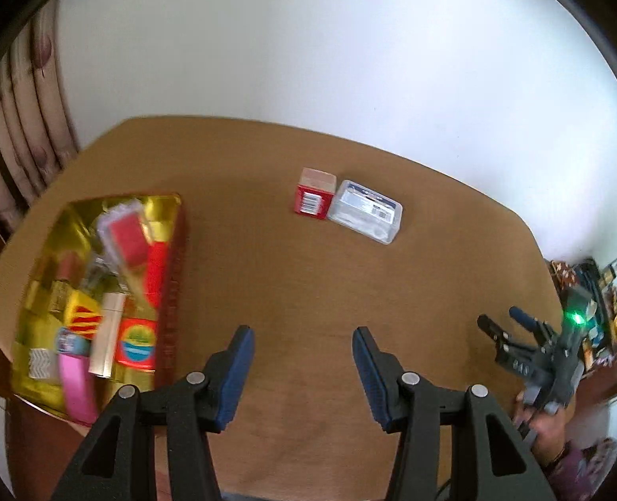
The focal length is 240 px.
**Looking at this photo, what's the depth of the spot at pixel (369, 179)? Tell me briefly.**
Maybe 0.399 m.

**Estimate how far from the lens the spot at pixel (253, 128) is. Answer in a sentence.**
The camera is 0.449 m from the spot at pixel (253, 128).

**how far away is the spot at pixel (412, 70) from the spot at pixel (369, 179)
Tell me briefly.**
0.259 m or so.

**Is the spot at pixel (362, 422) more remote from the camera than the spot at pixel (439, 113)? (yes/no)**
no

